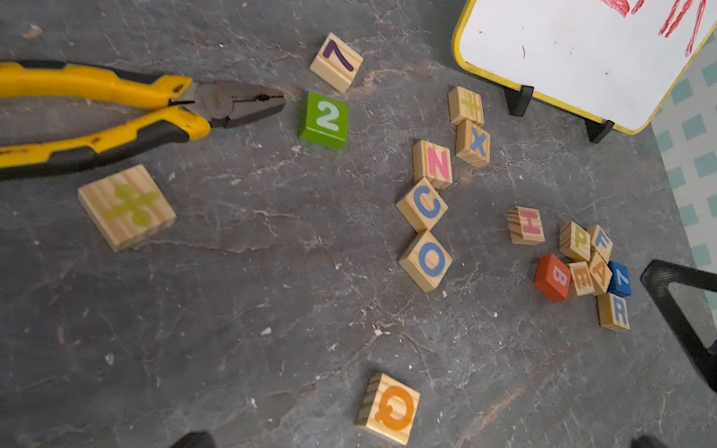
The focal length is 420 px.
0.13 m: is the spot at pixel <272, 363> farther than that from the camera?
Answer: yes
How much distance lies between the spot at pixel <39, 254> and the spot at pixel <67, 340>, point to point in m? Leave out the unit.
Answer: 0.039
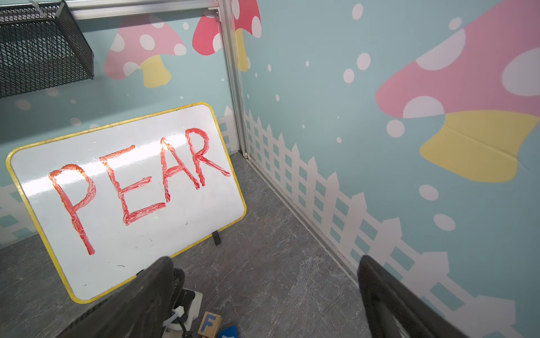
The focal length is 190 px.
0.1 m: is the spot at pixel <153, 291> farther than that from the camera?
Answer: no
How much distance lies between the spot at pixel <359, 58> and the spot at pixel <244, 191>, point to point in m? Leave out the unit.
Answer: 0.429
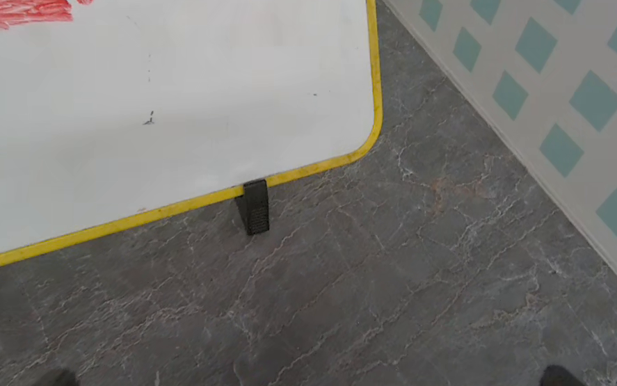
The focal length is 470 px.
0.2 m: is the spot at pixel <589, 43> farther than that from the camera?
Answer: yes
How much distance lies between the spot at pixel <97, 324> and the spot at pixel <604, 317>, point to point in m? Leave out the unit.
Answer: 0.278
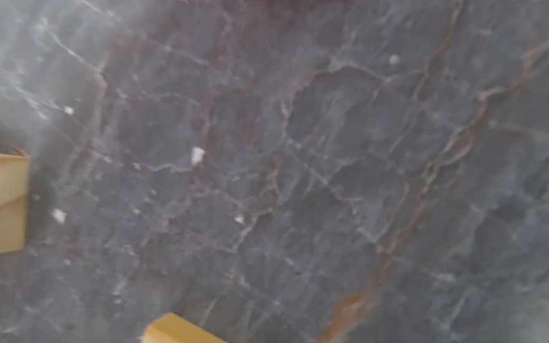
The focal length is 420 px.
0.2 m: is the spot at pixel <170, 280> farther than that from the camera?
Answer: no
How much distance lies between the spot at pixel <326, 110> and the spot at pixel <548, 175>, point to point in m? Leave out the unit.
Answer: 0.048
